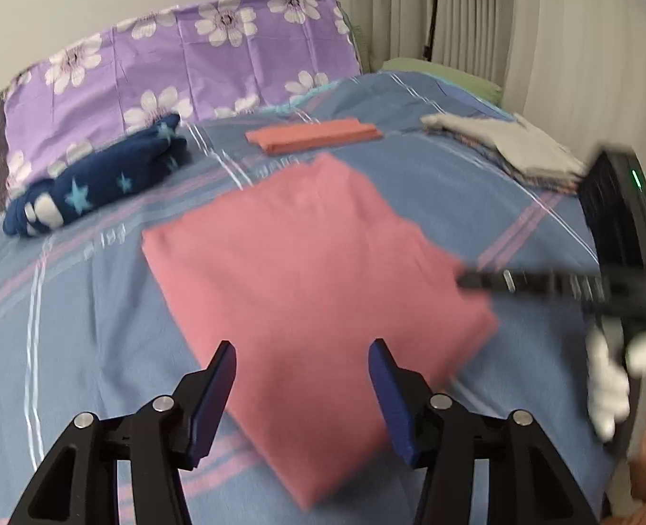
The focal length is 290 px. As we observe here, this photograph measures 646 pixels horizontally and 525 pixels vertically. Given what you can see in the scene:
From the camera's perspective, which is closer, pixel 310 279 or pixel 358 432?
pixel 358 432

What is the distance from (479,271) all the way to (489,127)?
15.23 inches

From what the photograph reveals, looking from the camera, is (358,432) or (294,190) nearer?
(358,432)

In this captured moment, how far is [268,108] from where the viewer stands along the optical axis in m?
0.83

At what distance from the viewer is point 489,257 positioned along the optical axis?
0.26 metres

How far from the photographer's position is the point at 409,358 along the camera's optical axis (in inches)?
6.93

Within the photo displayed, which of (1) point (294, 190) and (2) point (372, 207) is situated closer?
(2) point (372, 207)

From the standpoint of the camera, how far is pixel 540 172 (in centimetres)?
32.8

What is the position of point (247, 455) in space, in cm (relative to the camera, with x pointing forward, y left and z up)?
(13.9, 4.2, -11.2)

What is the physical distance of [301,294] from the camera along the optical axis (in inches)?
8.46

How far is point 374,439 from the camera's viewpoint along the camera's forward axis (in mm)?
142

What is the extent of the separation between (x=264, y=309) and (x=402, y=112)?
26.04 inches

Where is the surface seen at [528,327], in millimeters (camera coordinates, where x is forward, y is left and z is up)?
(206, -182, -55)

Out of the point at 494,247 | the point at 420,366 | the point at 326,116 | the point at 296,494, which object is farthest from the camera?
the point at 326,116

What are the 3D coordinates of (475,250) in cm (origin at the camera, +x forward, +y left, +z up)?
(26.9, -15.5, 1.3)

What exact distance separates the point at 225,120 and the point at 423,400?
0.75m

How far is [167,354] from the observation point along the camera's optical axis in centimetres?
18.7

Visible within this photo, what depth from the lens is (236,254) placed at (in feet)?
0.82

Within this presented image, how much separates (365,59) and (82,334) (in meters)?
1.49

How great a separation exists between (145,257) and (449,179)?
0.37m

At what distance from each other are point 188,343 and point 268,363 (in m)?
0.07

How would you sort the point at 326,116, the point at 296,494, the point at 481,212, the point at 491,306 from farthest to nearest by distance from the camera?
the point at 326,116 > the point at 481,212 > the point at 491,306 > the point at 296,494

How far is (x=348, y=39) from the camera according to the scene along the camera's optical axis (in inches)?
40.14
